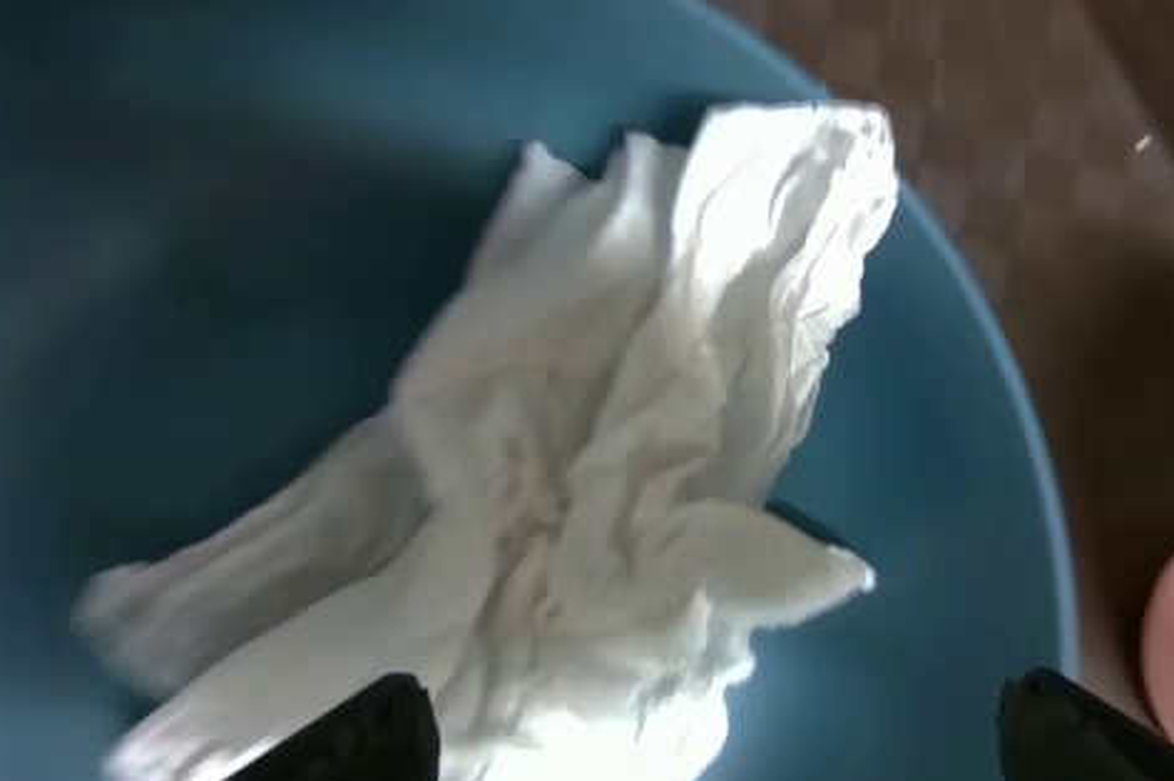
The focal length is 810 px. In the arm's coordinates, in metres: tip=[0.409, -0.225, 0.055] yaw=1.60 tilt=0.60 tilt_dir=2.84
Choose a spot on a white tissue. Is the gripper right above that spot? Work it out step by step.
White tissue: pixel (521, 548)
Going straight down, the gripper lands at: (662, 667)
Gap right in the picture: about -0.021 m
Gap up in the picture: about 0.019 m
Picture right, in the arm's axes = (cos(yaw), sin(yaw)) = (cos(1.60), sin(1.60)) = (-0.029, 1.000)
Picture up, in the arm's axes = (-sin(yaw), cos(yaw)) = (-1.000, -0.029)
Move = gap right * picture right + gap up * picture up = -0.021 * (-0.029, 1.000) + 0.019 * (-1.000, -0.029) = (-0.018, -0.022) m
New position = tip + move = (0.409, -0.225) + (-0.018, -0.022) = (0.391, -0.247) m
Distance to move = sqrt((-0.018)^2 + (-0.022)^2) = 0.028 m
Lined up (within 0.02 m)? 0.028 >= 0.02, so no
